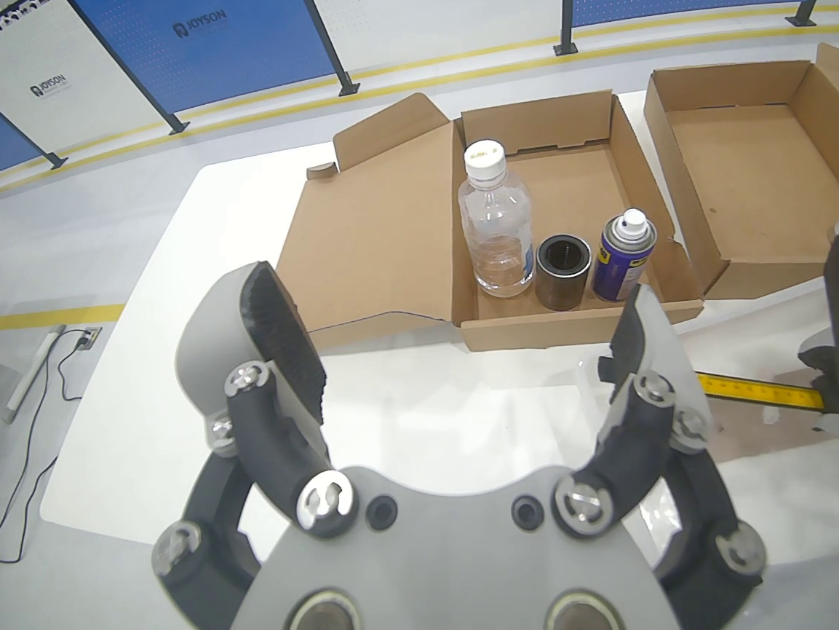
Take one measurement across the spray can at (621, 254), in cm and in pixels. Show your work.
Actual span: about 4.2 cm
Opposite edges: (598, 247), (646, 263)
Apparent span = sqrt((646 - 598)^2 + (263 - 247)^2) = 51 px
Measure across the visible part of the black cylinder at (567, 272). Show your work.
Actual span: about 4.7 cm
Opposite edges: (535, 271), (588, 274)
Apparent span = sqrt((588 - 535)^2 + (274 - 271)^2) = 53 px
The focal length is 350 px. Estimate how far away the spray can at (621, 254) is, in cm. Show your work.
Depth = focal length * actual span / apparent span = 350 * 4.2 / 51 = 28.8 cm
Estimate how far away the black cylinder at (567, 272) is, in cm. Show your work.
Depth = focal length * actual span / apparent span = 350 * 4.7 / 53 = 31.0 cm
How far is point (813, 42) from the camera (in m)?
1.793
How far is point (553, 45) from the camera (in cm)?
220.5
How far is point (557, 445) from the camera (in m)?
0.306
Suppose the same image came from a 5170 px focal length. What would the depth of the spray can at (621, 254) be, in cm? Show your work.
Depth = focal length * actual span / apparent span = 5170 * 4.2 / 51 = 425.8 cm
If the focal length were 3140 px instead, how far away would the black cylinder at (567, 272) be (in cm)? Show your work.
Depth = focal length * actual span / apparent span = 3140 * 4.7 / 53 = 278.5 cm
